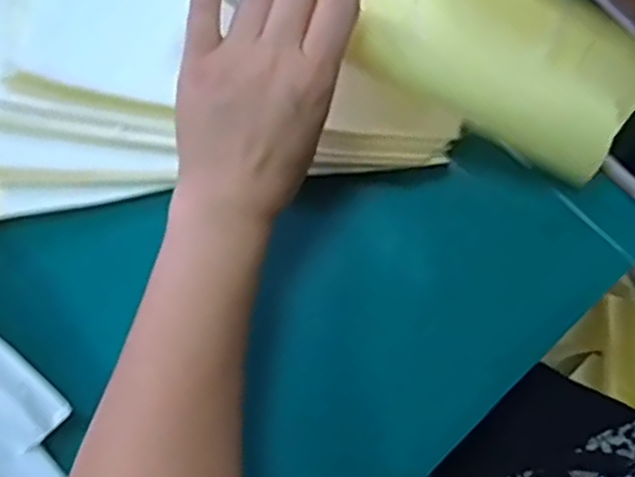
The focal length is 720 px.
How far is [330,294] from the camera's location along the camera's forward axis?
43.6 centimetres

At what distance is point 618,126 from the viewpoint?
42.1cm

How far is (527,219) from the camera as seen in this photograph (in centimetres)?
43.9

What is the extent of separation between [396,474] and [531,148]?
0.21 m

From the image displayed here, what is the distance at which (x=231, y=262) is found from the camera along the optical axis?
0.34 meters

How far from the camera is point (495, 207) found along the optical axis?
0.44 meters

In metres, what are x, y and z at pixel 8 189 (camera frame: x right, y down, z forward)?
(-0.186, -0.028, 0.431)

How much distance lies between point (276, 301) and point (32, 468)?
0.16m

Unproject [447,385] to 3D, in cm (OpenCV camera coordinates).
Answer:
(8.0, 9.2, 44.5)

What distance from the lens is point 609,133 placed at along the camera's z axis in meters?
0.42

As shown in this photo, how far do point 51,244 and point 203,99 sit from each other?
15.4 cm

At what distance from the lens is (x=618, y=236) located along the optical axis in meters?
0.45

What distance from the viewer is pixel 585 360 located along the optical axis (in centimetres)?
112.6

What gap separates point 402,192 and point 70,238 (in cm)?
20.3

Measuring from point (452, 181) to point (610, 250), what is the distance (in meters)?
0.10

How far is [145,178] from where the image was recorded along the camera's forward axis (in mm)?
439

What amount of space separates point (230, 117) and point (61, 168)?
14.9 cm

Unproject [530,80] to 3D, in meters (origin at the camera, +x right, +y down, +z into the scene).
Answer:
(0.120, -0.088, 0.421)
